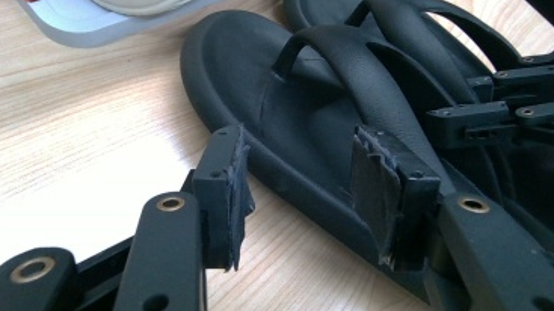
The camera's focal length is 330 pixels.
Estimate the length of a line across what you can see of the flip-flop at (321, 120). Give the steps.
Physical size ~ 8.5 cm
Edge pixels: (271, 188), (373, 53)
Size in the image = sqrt((373 - 271)**2 + (188 - 53)**2) = 169 px
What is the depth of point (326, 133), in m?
0.21
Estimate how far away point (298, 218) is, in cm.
18.6
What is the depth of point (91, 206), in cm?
15.3
